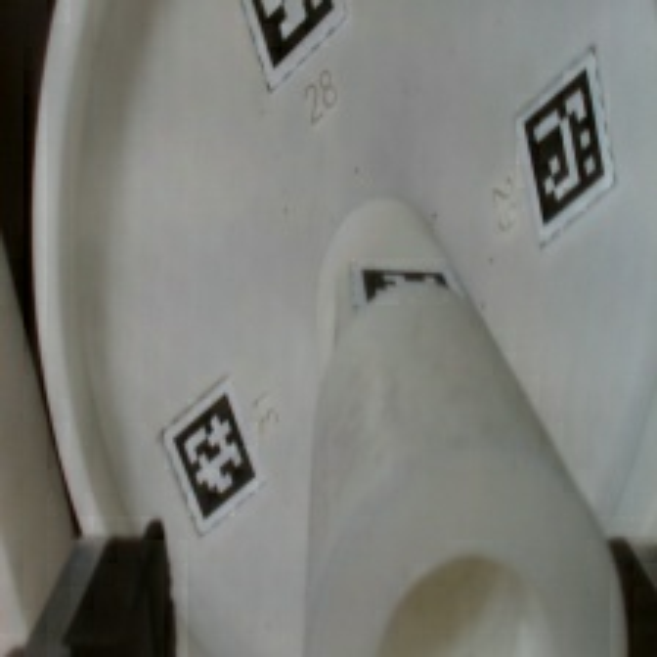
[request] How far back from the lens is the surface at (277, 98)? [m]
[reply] about 0.137 m
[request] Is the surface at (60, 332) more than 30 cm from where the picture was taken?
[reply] no
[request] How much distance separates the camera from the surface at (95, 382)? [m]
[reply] about 0.148 m
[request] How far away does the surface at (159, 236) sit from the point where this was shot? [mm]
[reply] about 143 mm
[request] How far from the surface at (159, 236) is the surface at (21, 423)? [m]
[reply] about 0.052 m
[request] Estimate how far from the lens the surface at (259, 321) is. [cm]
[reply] about 15.0 cm
